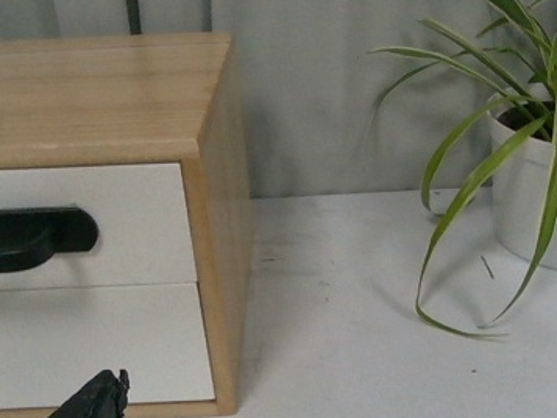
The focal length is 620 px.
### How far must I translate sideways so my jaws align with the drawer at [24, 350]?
It's 7.4 in left.

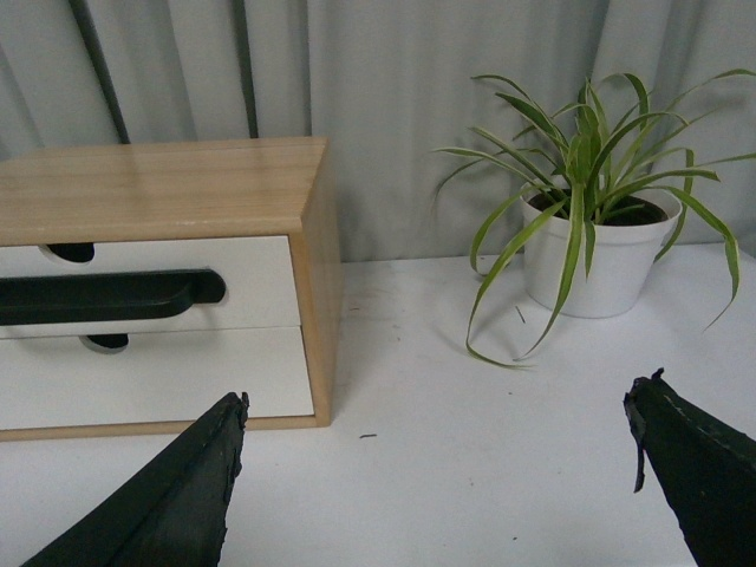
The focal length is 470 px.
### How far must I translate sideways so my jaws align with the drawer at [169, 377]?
It's 7.4 in left.

